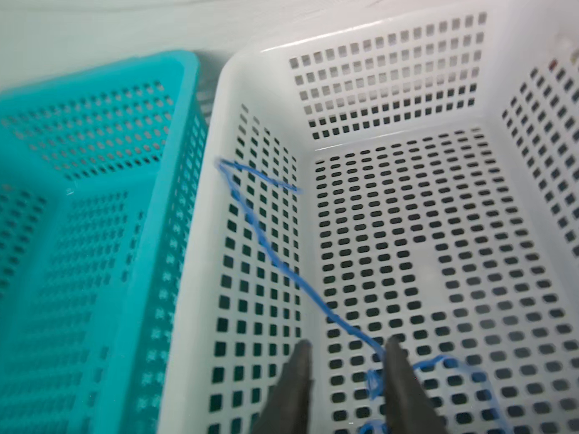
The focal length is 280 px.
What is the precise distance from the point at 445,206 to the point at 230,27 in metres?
0.240

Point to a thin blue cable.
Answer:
[261, 235]

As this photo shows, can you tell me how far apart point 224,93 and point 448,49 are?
183mm

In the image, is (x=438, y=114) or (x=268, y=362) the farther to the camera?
(x=438, y=114)

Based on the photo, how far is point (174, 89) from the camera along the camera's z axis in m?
0.271

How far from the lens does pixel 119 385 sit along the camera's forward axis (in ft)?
0.470

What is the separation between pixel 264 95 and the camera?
0.783 feet

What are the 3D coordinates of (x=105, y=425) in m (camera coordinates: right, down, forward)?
(-0.072, 0.078, 0.138)

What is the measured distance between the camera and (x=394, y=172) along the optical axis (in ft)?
0.815

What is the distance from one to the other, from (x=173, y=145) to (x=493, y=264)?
0.800 feet

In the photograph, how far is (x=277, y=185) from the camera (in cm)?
23.0

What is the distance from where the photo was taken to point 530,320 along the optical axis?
16.9cm

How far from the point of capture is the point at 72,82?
281 millimetres

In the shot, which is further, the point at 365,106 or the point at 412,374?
the point at 365,106

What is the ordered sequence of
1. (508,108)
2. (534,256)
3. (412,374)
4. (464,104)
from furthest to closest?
(464,104) → (508,108) → (534,256) → (412,374)

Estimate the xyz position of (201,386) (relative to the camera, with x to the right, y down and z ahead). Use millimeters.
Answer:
(-35, 68, 135)

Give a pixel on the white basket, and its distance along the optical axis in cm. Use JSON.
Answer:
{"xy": [539, 11], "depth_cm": 16.4}

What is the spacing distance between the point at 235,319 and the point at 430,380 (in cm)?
13.3

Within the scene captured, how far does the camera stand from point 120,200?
13.90 inches
